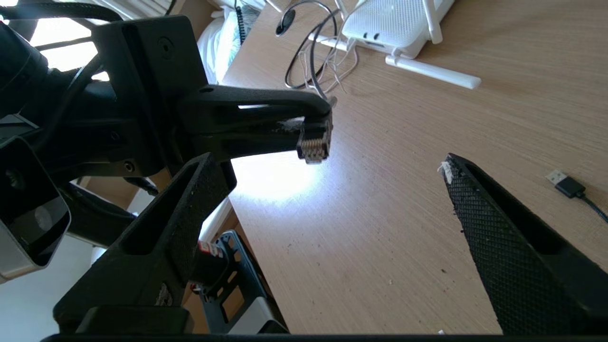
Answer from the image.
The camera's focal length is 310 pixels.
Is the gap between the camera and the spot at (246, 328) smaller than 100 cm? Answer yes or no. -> yes
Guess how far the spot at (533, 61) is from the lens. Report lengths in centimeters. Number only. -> 32.5
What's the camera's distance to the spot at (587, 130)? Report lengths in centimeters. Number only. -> 27.1
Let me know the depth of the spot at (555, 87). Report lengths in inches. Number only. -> 11.9
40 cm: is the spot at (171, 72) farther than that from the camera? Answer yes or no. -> no
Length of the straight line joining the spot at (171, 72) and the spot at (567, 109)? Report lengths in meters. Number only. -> 0.346
